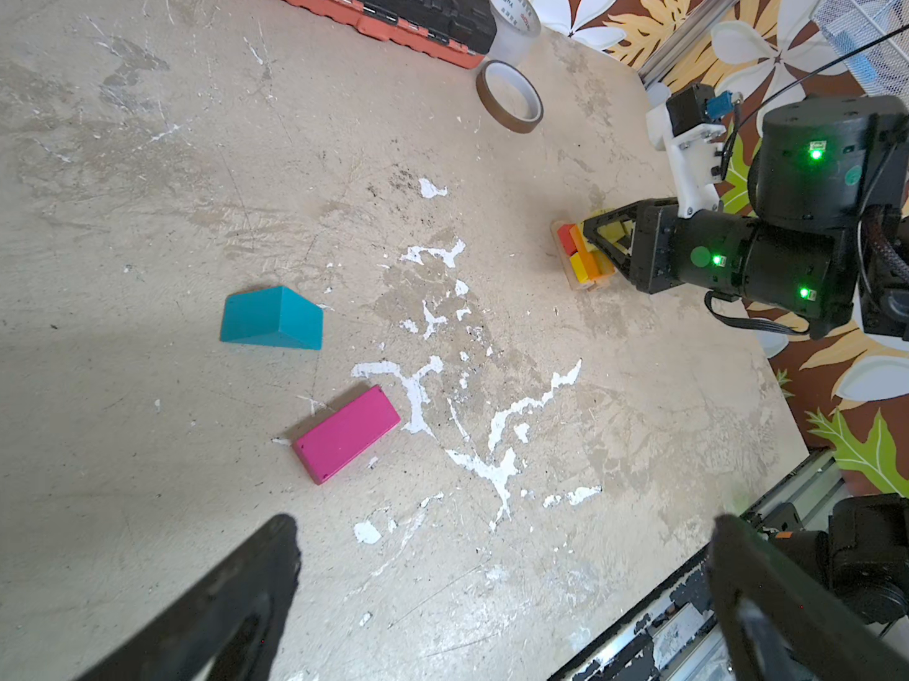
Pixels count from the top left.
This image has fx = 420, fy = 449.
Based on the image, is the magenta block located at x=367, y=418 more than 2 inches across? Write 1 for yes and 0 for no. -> 0
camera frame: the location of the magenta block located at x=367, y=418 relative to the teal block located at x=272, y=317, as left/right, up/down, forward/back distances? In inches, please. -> right: 2.0, down: 2.5, forward: 0.8
